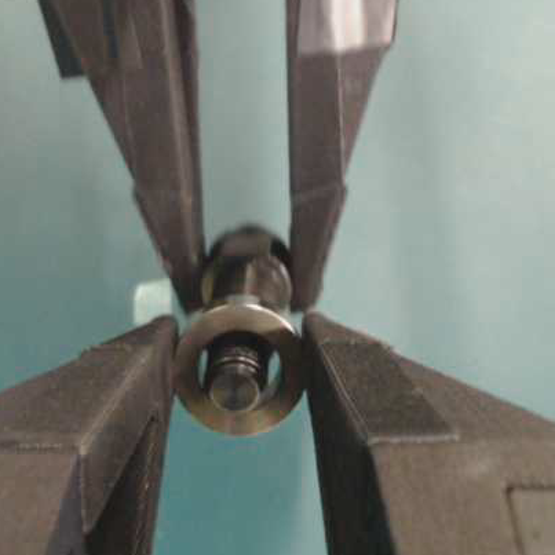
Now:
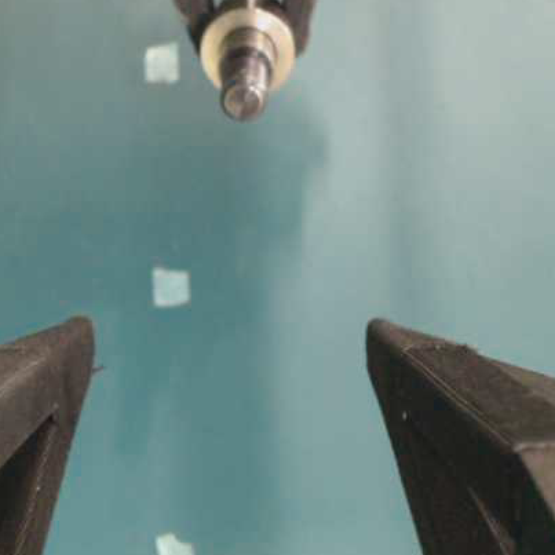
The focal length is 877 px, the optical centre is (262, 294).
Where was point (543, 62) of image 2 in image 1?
out of view
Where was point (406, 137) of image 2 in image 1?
hidden
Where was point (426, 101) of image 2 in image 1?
[450, 355]
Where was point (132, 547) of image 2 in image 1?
out of view
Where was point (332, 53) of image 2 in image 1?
[338, 294]
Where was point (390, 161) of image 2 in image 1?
hidden
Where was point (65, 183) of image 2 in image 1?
hidden
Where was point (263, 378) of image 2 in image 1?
out of view
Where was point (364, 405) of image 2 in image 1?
out of view
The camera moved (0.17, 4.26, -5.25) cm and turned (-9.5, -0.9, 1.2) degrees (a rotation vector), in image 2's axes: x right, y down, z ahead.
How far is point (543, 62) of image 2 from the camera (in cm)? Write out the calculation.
Same point in image 1: out of view, so can't triangulate
Estimated depth ≈ 31.6 cm
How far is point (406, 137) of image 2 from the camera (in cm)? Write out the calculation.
Same point in image 1: hidden, so can't triangulate
Estimated depth ≈ 30.6 cm
